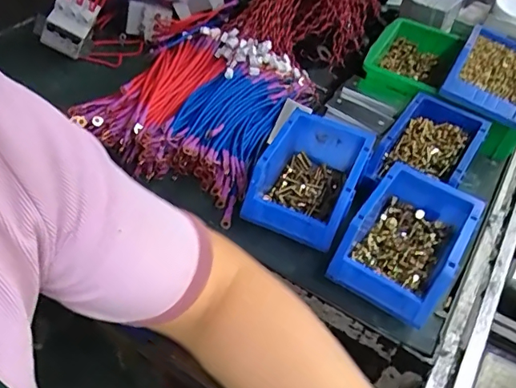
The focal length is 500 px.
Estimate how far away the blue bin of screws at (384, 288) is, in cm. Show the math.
Edge pixels: (438, 179), (374, 305)
True span ≈ 14.7 cm
Apparent span = √((438 - 374)² + (305 - 179)²) = 141 px
Depth = focal length × true span / apparent span = 500 × 14.7 / 141 = 52.1 cm
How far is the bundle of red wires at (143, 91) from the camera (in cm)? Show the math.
Edge pixels: (85, 128), (214, 47)
True span ≈ 20.9 cm
Apparent span = √((214 - 85)² + (128 - 47)²) = 152 px
Depth = focal length × true span / apparent span = 500 × 20.9 / 152 = 68.8 cm
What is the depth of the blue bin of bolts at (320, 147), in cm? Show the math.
Edge pixels: (329, 118), (283, 235)
True span ≈ 14.6 cm
Apparent span = √((329 - 283)² + (235 - 118)²) = 126 px
Depth = focal length × true span / apparent span = 500 × 14.6 / 126 = 57.9 cm
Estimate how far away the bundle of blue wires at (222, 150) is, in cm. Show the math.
Edge pixels: (288, 91), (223, 226)
True span ≈ 19.5 cm
Apparent span = √((288 - 223)² + (226 - 91)²) = 150 px
Depth = focal length × true span / apparent span = 500 × 19.5 / 150 = 65.0 cm
